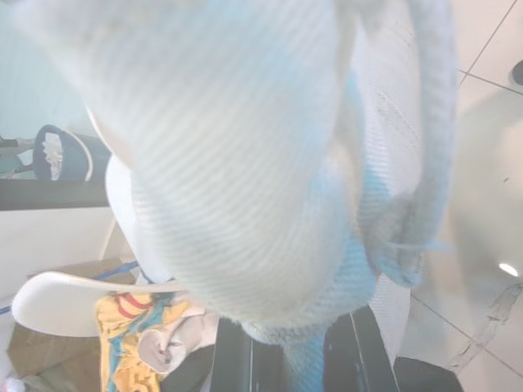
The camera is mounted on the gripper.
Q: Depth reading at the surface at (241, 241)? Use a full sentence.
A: The z-distance from the camera to the surface at (241, 241) is 5.6 cm.
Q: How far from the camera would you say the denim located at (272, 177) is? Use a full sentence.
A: The scene depth at the denim located at (272, 177) is 5.4 cm.
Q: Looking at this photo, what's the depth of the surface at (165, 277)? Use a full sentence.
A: Relative to the camera, the surface at (165, 277) sits at a depth of 86.1 cm.
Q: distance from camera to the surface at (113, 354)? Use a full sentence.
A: In this image, the depth of the surface at (113, 354) is roughly 62.8 cm.
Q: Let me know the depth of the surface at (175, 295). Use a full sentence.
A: Measured from the camera, the surface at (175, 295) is 62.0 cm away.
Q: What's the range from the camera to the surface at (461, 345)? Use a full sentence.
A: The distance between the lens and the surface at (461, 345) is 82.8 cm.
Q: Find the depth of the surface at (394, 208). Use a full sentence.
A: The camera is separated from the surface at (394, 208) by 6.2 cm.
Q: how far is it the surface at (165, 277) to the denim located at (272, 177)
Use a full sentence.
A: A string stretched from the surface at (165, 277) to the denim located at (272, 177) would measure 86.5 cm.
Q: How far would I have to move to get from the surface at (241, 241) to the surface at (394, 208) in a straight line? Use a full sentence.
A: The 3D distance between the surface at (241, 241) and the surface at (394, 208) comes to 2.8 cm.
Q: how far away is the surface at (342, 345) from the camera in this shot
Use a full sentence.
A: In camera coordinates, the surface at (342, 345) has a depth of 6.8 cm.
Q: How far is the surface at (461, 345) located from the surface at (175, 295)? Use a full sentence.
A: The Euclidean distance from the surface at (461, 345) to the surface at (175, 295) measures 69.7 cm.
